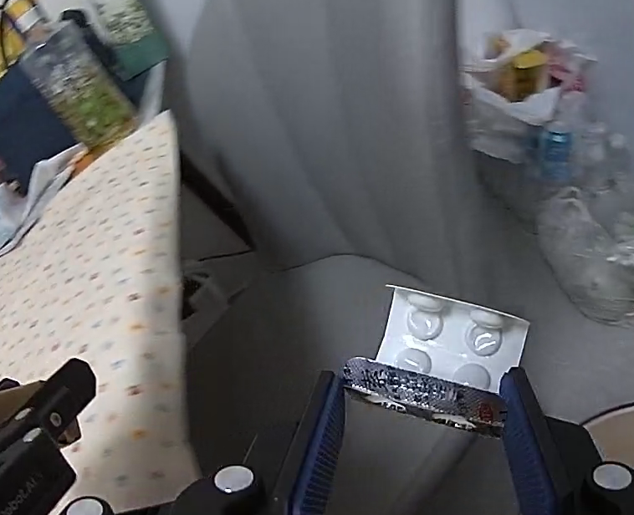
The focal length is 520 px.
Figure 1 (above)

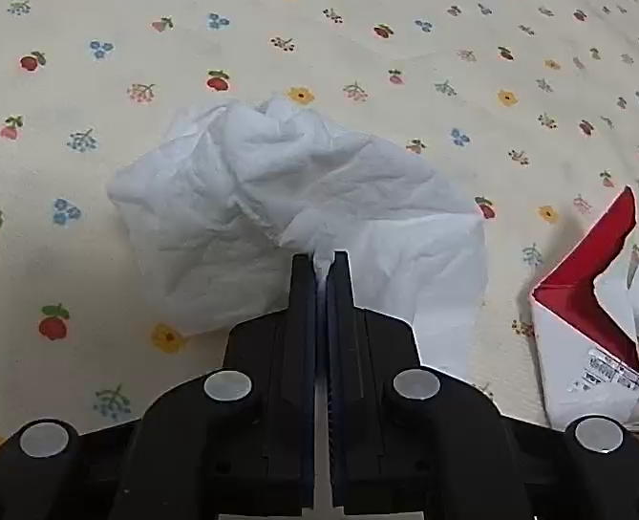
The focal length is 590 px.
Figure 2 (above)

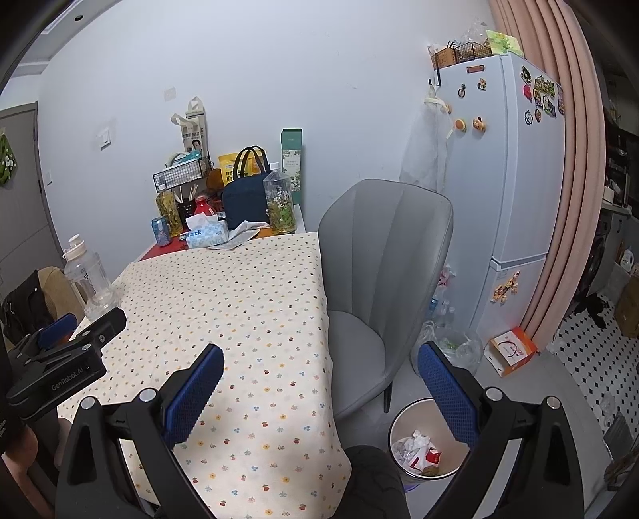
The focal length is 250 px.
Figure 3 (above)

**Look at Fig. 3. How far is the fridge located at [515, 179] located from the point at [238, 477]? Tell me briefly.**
About 41.9 in, straight-line.

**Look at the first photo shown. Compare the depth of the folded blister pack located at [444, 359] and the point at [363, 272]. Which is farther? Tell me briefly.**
The point at [363, 272], it's more distant.

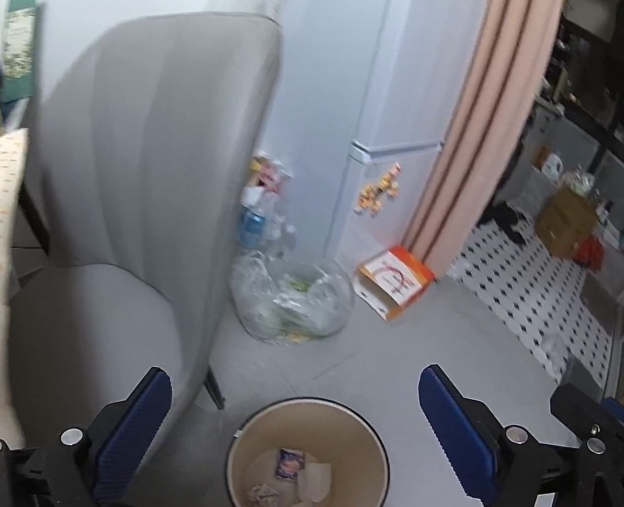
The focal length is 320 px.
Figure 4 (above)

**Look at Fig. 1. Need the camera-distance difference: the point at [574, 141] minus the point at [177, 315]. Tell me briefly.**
It's 19.5 in farther away.

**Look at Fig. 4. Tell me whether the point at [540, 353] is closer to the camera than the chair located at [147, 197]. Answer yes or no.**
No.

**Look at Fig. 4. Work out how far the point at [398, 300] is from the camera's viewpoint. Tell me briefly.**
Estimated at 43.1 in.

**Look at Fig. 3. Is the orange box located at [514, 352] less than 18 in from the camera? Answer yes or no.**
No.

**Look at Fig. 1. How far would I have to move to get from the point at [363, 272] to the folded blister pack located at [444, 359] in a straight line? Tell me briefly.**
Looks like 22.5 in.

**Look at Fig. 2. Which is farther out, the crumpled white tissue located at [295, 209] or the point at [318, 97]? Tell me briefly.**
The point at [318, 97] is the more distant one.

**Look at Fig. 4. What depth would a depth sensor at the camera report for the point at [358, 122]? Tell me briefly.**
It's about 30.4 in away.

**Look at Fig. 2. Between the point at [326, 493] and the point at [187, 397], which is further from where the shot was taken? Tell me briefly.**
The point at [326, 493], it's more distant.

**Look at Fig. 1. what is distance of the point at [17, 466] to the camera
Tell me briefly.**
Roughly 4.7 in from the viewpoint.

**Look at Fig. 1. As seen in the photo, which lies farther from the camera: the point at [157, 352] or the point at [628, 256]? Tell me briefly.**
The point at [628, 256] is more distant.

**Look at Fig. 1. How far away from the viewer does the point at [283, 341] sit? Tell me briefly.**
The point at [283, 341] sits about 27.1 in away.

